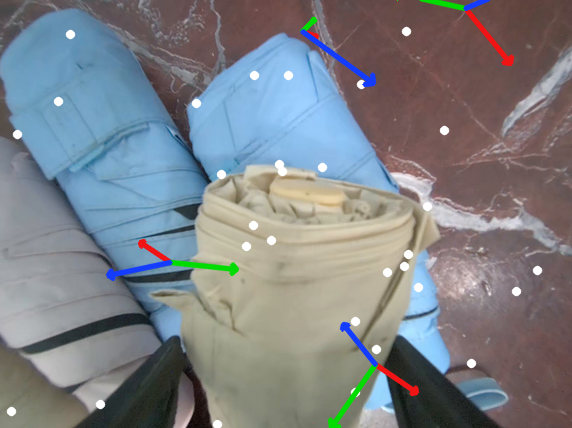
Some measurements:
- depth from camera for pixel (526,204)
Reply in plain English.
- Pixel (526,204) has a depth from the camera of 132 mm.
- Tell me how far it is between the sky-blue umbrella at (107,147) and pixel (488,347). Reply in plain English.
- In the real scene, the sky-blue umbrella at (107,147) and pixel (488,347) are separated by 217 mm, point to point.
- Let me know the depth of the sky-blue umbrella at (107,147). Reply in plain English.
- From the lens, the sky-blue umbrella at (107,147) is about 105 mm away.
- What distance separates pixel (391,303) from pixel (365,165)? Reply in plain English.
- The 3D distance between pixel (391,303) and pixel (365,165) comes to 52 mm.
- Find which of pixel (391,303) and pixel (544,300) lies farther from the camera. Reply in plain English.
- Between pixel (391,303) and pixel (544,300), the more distant from the lens is pixel (544,300).
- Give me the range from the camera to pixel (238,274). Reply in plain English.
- From the viewpoint of this photo, pixel (238,274) is 66 mm away.
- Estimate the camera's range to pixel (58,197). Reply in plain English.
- Pixel (58,197) sits 113 mm from the camera.
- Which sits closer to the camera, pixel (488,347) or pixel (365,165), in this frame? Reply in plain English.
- Between pixel (488,347) and pixel (365,165), the lens is nearest to pixel (365,165).
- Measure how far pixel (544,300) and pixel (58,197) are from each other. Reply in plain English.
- The Euclidean distance from pixel (544,300) to pixel (58,197) measures 256 mm.
